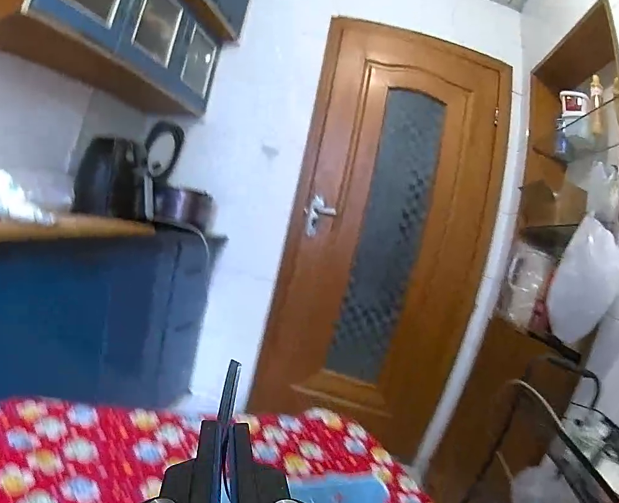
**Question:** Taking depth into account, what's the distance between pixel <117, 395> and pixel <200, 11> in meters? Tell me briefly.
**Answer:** Approximately 1.53 m.

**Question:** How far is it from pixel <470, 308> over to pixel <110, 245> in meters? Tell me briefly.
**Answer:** About 1.41 m.

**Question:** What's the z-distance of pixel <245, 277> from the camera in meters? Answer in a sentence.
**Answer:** Its depth is about 1.68 m.

